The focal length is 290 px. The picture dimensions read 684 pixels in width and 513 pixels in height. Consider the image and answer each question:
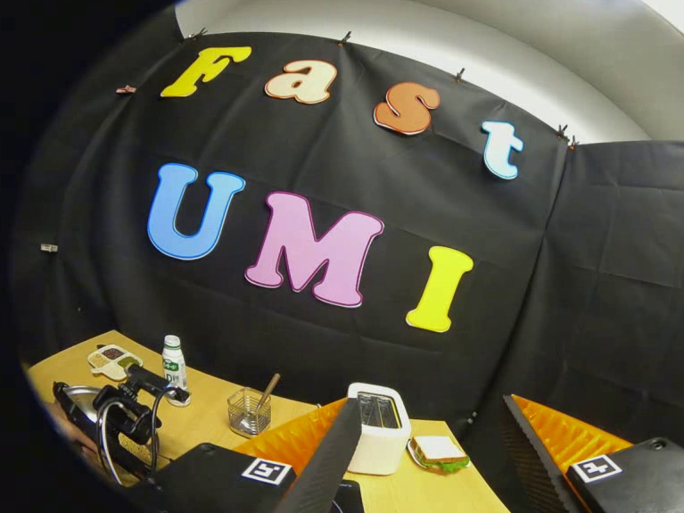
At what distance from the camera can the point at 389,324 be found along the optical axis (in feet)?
2.902

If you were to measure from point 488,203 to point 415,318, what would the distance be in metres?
0.541

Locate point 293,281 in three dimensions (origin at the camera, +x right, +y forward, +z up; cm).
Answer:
(-15.1, 87.8, -8.4)

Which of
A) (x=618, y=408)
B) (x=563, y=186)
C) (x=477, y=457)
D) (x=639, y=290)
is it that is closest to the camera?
(x=618, y=408)

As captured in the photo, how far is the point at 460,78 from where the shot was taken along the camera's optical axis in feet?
3.108

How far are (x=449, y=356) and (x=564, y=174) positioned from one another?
1030mm

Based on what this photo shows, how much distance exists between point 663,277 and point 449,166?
0.851 meters

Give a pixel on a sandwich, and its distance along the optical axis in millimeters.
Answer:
(437, 453), 459 millimeters

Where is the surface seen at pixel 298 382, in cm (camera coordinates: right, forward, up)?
(-17.1, 86.8, -45.9)

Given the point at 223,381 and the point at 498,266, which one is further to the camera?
the point at 498,266

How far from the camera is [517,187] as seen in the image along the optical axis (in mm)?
929

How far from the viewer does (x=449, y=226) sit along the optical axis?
906 mm

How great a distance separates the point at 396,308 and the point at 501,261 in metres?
0.431

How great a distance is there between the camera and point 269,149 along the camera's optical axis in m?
0.894

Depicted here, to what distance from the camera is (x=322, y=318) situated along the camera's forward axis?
878 millimetres

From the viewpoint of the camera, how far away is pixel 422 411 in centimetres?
89.1

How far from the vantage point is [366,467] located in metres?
0.422
